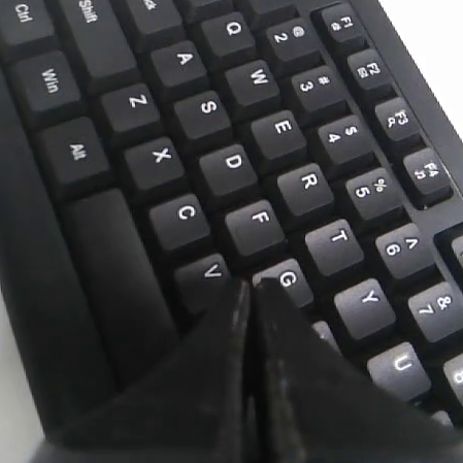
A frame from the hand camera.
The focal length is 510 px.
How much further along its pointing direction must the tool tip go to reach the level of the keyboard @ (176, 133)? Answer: Roughly 5.1 centimeters
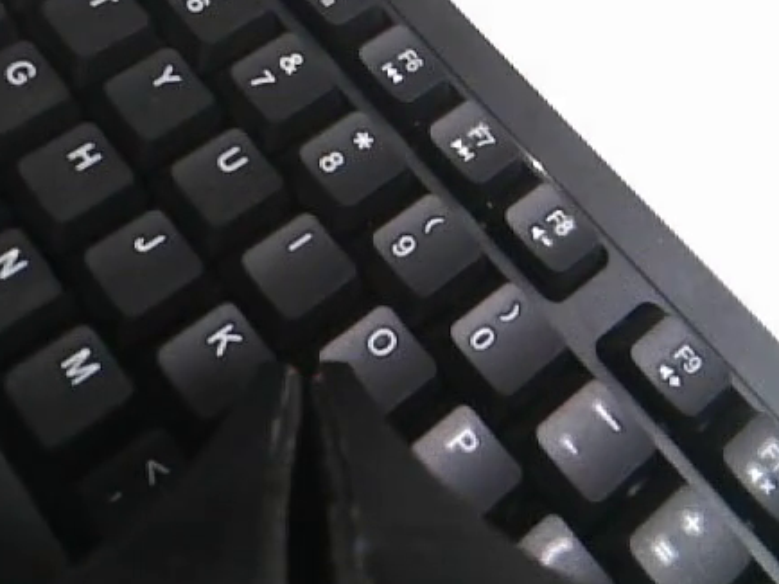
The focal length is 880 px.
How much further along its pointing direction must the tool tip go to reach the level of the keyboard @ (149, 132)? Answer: Roughly 4.1 centimeters
